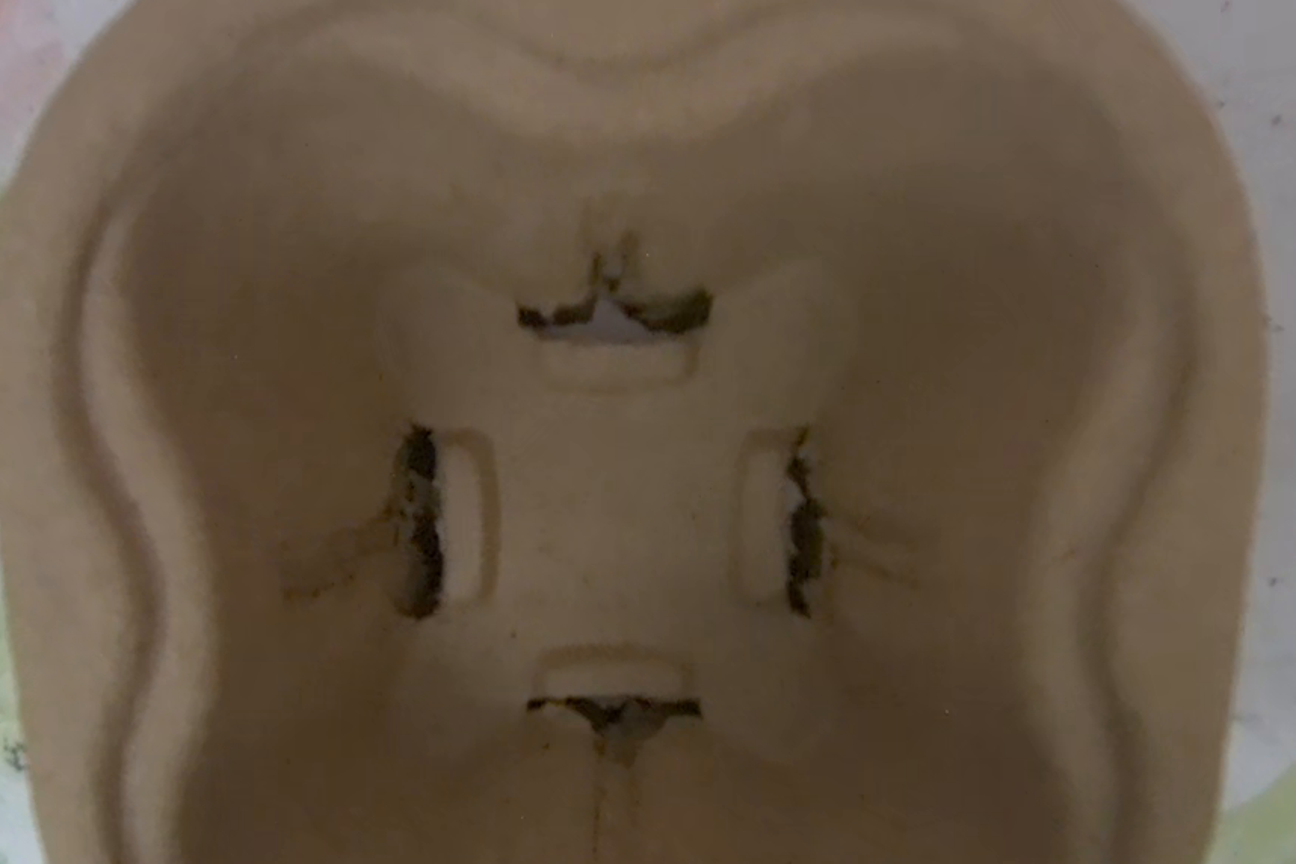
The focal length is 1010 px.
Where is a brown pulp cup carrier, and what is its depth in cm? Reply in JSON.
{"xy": [621, 293], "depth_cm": 11.9}
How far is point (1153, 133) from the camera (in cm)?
7.8
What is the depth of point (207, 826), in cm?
9.5
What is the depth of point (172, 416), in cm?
8.8
